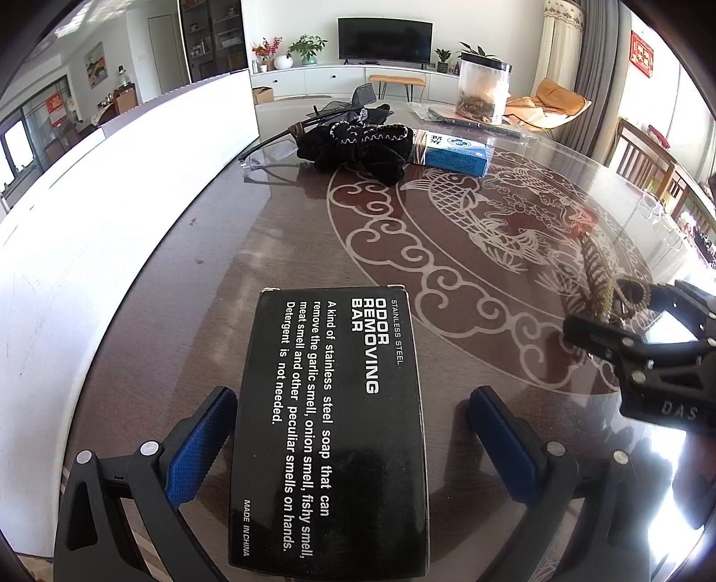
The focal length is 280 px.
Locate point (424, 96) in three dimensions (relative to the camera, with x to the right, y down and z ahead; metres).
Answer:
(0.686, -2.025, 1.923)

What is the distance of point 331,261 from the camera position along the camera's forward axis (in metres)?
0.160

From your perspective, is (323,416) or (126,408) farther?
(126,408)

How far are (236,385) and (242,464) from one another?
5.4 centimetres

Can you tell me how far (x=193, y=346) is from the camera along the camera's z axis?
12.9 centimetres

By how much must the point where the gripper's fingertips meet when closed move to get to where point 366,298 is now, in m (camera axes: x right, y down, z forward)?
(0.006, -0.040, -0.029)

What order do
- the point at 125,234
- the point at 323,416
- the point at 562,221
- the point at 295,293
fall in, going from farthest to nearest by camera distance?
the point at 562,221, the point at 125,234, the point at 295,293, the point at 323,416

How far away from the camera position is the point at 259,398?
0.267ft

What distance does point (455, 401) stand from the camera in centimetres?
11.2

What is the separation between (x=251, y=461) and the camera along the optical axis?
7.0 centimetres

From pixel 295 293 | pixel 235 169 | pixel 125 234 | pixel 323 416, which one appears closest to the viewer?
pixel 323 416

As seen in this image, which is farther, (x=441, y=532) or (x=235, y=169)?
(x=235, y=169)

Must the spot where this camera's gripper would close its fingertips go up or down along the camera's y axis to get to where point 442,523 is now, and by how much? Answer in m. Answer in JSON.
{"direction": "down", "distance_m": 0.049}

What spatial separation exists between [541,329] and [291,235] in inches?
6.50

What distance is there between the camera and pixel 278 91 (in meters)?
2.112

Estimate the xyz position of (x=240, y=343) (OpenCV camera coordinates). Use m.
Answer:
(-0.055, 0.015, 0.130)

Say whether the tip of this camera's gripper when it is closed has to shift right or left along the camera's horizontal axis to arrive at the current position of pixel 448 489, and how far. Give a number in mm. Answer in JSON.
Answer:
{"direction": "right", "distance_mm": 40}

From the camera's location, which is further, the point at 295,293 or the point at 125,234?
the point at 125,234

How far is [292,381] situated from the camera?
84 mm

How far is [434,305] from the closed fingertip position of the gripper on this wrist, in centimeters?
5.9

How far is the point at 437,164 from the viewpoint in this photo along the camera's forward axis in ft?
0.742

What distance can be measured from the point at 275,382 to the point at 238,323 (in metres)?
0.065

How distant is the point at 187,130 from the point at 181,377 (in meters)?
0.202

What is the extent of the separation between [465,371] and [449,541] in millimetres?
78

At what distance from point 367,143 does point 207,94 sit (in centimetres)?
16.4

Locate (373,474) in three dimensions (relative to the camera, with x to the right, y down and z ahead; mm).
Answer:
(6, 45, 68)

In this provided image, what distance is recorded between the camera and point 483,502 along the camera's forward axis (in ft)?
0.281
